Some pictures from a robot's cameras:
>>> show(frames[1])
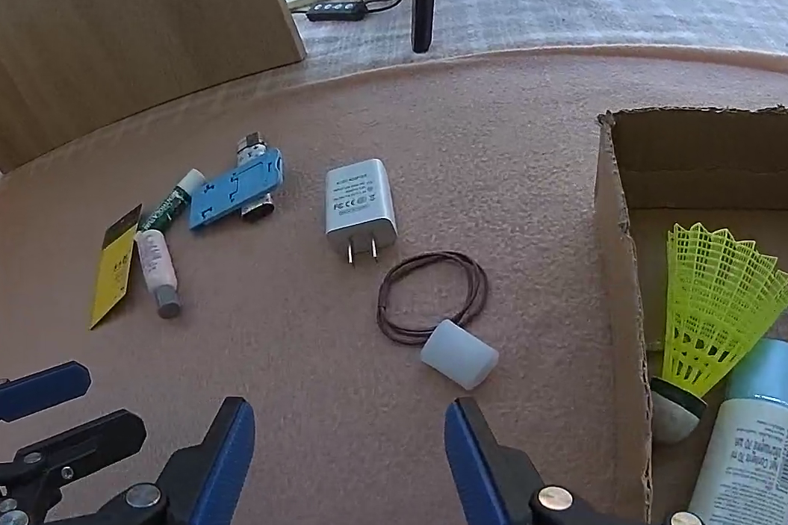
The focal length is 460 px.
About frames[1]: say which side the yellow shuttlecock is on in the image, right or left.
Right.
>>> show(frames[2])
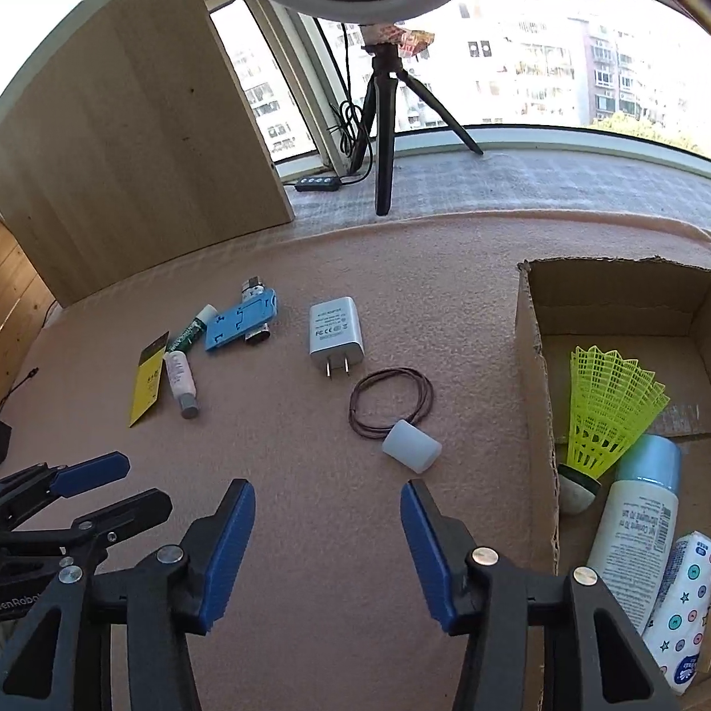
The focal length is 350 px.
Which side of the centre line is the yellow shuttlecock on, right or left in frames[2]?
Right.
